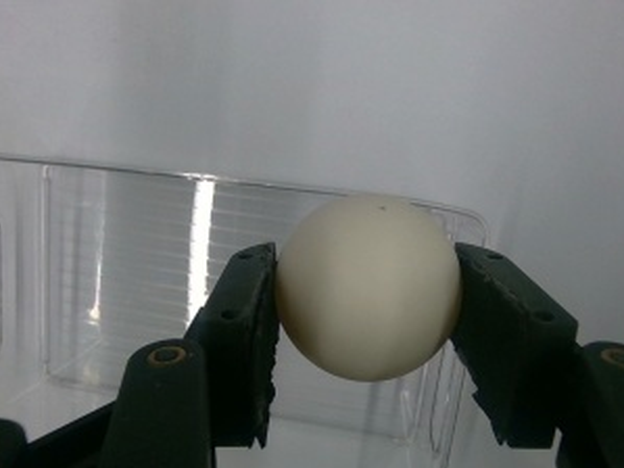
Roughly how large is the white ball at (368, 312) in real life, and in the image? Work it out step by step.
True size ~ 3.4 cm
Edges: (368, 195), (368, 379)
Apparent size = 379 - 195 = 184 px
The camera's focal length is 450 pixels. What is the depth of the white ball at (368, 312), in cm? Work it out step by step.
Distance = focal length * true size / apparent size = 450 * 3.4 / 184 = 8.3 cm
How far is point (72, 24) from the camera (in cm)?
26.7
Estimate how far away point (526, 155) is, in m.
0.255
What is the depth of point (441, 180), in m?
0.262
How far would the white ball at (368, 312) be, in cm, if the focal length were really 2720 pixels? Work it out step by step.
Distance = focal length * true size / apparent size = 2720 * 3.4 / 184 = 50.3 cm
